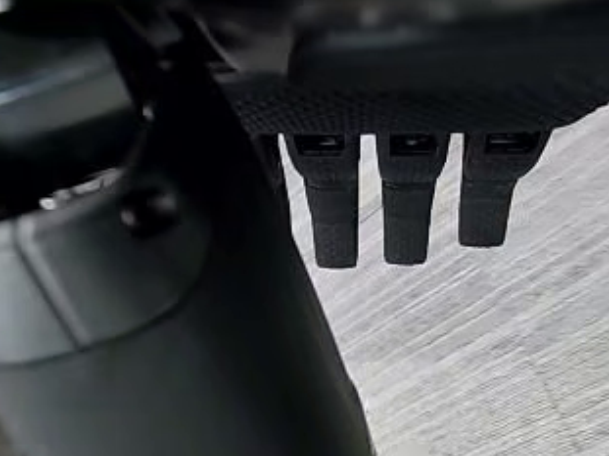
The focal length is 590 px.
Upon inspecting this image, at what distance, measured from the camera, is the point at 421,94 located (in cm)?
7.4

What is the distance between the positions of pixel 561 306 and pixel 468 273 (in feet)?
0.383

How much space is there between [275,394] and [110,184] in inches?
0.98

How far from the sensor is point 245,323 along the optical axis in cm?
5.6

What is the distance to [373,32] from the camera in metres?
0.054

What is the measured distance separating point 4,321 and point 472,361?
64.9cm

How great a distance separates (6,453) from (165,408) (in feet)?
4.494

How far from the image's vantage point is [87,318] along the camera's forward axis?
5.0cm

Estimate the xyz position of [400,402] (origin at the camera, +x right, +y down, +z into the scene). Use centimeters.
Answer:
(11.5, 21.1, 69.3)

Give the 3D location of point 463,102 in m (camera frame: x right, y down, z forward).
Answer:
(0.020, -0.016, 0.076)

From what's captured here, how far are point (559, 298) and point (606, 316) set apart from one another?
0.171ft

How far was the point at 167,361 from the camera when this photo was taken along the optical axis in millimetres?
53

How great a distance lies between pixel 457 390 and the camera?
650 mm

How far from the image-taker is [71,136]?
5.5 centimetres

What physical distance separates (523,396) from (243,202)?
0.619m

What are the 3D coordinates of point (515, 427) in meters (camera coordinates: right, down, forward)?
(0.225, 0.213, 0.594)

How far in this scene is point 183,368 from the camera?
0.175 ft

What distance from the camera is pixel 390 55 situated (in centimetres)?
5.7
